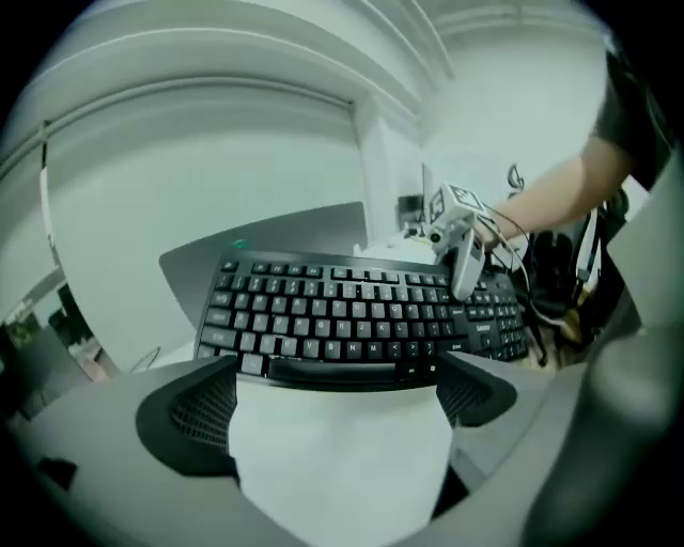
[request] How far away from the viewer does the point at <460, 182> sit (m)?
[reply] approx. 1.409 m
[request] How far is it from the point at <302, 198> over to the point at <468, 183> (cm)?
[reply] approx. 178.9 cm
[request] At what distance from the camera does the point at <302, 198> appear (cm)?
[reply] approx. 81.5 cm
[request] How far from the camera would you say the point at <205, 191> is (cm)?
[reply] approx. 48.5 cm
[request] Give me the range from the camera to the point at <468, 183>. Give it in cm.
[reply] approx. 135.4 cm
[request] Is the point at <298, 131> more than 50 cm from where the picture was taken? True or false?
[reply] true
